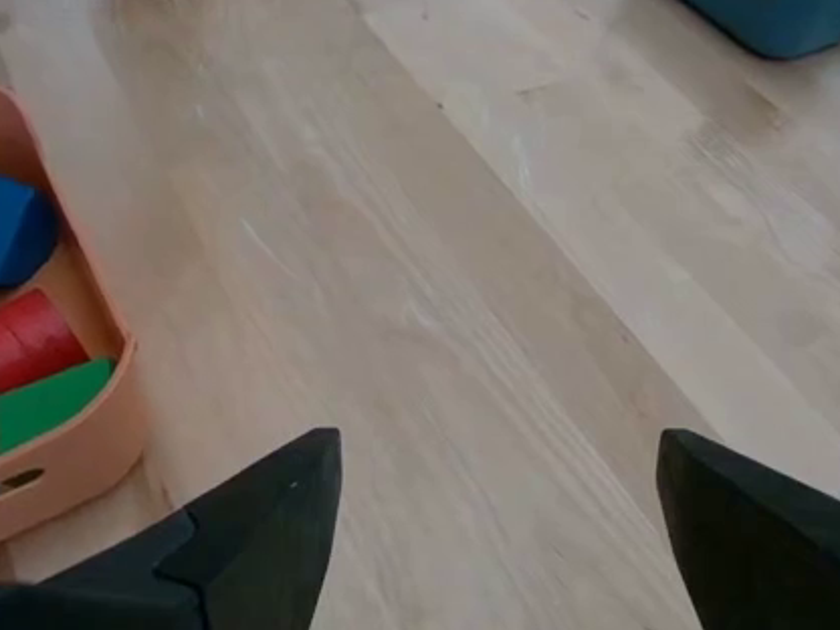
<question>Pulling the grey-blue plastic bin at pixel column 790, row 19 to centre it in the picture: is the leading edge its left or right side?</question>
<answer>Left</answer>
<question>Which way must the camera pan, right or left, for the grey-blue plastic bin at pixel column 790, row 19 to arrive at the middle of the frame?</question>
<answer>Right</answer>
